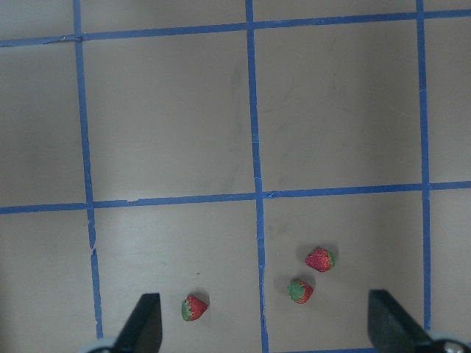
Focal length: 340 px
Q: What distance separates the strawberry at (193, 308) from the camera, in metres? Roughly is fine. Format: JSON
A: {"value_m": 0.47}
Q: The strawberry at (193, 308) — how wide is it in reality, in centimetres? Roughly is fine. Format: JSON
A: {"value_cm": 3}
